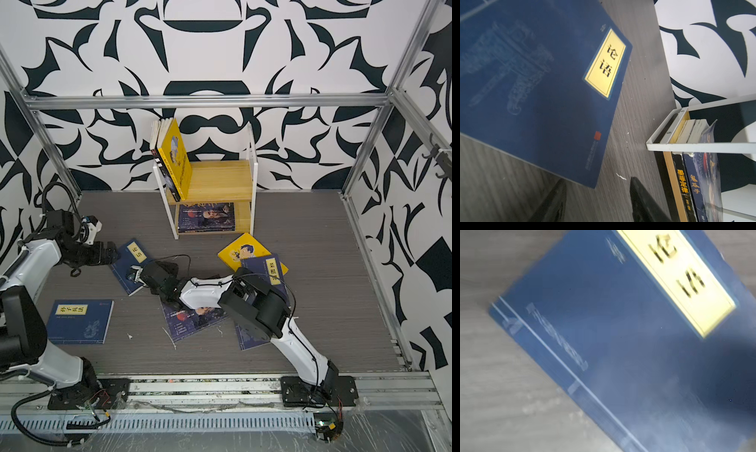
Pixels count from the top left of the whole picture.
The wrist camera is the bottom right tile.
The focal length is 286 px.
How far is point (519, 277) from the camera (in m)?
0.178
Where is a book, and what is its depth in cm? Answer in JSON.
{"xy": [644, 335], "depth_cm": 18.4}
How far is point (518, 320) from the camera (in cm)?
17.1
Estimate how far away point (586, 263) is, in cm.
17.5
